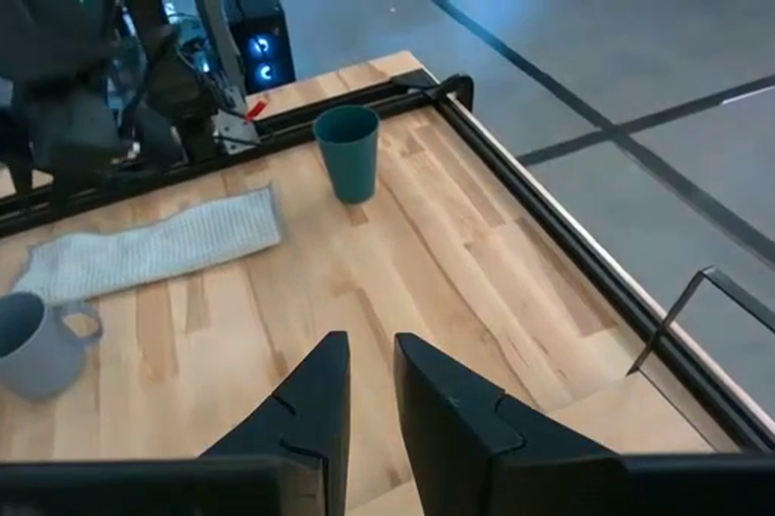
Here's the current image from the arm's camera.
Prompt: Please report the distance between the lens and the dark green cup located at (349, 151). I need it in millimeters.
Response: 581 millimeters.

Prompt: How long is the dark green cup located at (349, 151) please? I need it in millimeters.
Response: 124 millimeters.

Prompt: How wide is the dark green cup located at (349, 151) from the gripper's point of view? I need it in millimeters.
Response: 66 millimeters.

